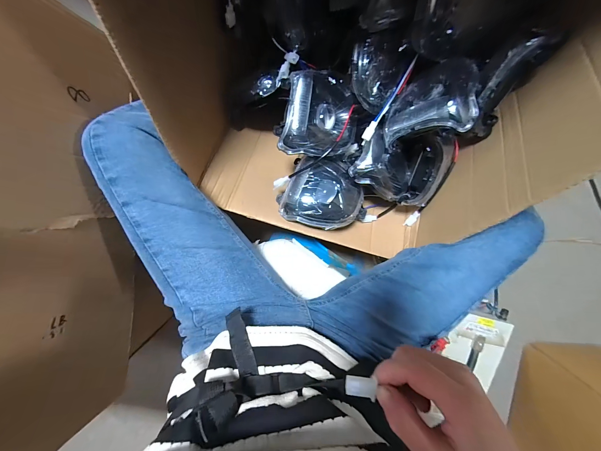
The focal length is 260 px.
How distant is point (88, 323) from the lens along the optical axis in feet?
1.245

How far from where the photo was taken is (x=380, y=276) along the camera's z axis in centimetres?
41.1

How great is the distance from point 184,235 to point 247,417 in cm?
22.4

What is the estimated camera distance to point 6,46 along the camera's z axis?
0.254m

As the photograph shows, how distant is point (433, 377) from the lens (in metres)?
0.159

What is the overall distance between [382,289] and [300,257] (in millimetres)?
164

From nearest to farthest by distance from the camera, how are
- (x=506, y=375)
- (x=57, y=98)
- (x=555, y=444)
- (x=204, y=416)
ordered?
(x=204, y=416)
(x=57, y=98)
(x=555, y=444)
(x=506, y=375)

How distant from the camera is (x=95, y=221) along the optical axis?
360 mm

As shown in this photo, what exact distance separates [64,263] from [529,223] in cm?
62.4

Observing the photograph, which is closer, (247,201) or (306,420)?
(306,420)

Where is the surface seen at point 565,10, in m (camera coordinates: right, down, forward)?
(0.298, -0.241, 0.288)

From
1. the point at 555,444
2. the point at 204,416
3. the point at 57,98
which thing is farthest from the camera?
the point at 555,444

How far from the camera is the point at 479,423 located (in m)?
0.147

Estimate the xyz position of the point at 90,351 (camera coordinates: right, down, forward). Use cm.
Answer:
(-31.7, 19.0, 38.7)

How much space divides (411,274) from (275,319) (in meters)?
0.212

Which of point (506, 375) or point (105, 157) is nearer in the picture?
point (105, 157)

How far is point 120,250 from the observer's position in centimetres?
41.2

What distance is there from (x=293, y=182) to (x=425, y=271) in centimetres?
24.8

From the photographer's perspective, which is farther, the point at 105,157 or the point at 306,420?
the point at 105,157

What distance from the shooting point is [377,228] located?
19.57 inches

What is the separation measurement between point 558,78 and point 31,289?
2.143ft

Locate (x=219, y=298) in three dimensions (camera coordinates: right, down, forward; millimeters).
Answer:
(-115, 103, 364)

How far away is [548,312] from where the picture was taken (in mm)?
1078
